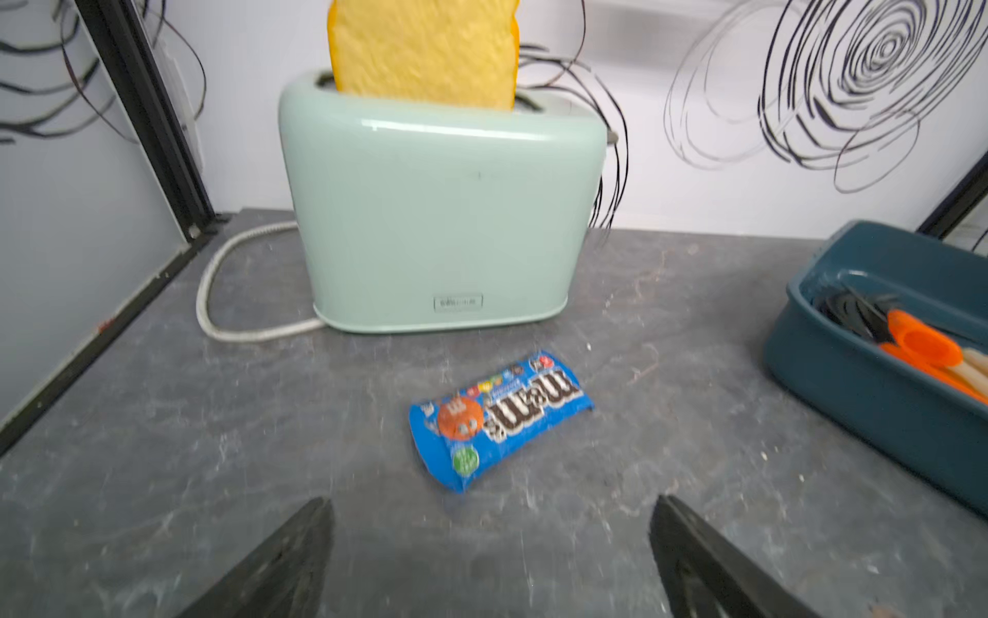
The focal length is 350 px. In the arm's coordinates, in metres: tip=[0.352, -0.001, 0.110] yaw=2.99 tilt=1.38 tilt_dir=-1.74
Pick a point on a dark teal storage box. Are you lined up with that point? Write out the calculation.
Dark teal storage box: pixel (859, 370)
Going straight down, the gripper lands: below the image
Gap right in the image ≈ 0.269 m
Gap up in the image ≈ 0.125 m
Image right, in the arm's axes = (cos(yaw), sin(yaw)) = (cos(2.99), sin(2.99)) = (-0.989, 0.151)
Image up, in the arm's axes = (-sin(yaw), cos(yaw)) = (-0.151, -0.989)
Move = gap right × image right + gap up × image up = 0.269 × (-0.989, 0.151) + 0.125 × (-0.151, -0.989) = (-0.285, -0.083) m
New position = tip + move = (0.352, -0.001) + (-0.285, -0.083) = (0.067, -0.084) m
Distance to move = √((-0.285)² + (-0.083)²) = 0.297 m
Lined up (within 0.02 m)? 0.297 ≥ 0.02, so no
